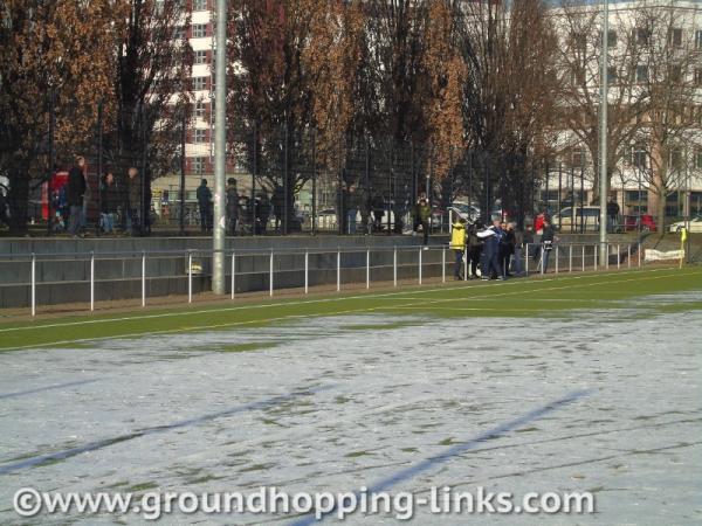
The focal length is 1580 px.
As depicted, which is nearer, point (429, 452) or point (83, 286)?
point (429, 452)

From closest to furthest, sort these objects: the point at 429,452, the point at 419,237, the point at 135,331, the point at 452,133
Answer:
the point at 429,452 < the point at 135,331 < the point at 419,237 < the point at 452,133

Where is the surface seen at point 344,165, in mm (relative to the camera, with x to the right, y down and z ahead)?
(-179, -2724, 44156)

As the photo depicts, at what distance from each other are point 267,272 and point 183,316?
346 inches

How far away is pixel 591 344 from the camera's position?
66.6ft

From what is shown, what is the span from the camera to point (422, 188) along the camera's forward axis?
48625mm

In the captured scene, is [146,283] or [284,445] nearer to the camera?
[284,445]

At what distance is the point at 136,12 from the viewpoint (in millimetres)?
48812

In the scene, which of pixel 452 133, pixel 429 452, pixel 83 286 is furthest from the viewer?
pixel 452 133

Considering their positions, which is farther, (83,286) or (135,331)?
(83,286)

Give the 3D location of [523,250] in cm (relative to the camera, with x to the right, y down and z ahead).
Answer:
(543, -39, 4984)

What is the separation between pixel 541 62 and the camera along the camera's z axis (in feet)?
207

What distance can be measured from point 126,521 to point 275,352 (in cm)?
1059

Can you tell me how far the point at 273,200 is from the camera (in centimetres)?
4019

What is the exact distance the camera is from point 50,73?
4162 cm

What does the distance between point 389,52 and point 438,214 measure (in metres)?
9.48

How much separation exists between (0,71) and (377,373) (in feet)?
83.9

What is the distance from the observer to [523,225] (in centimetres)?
5662

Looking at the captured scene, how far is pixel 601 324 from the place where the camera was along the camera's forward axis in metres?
24.4

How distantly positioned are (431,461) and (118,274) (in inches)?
820

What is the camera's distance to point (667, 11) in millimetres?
77188

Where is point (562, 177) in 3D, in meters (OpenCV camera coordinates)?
(7.71, -3.14, 57.81)

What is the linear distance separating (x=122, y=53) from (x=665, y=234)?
2881 centimetres
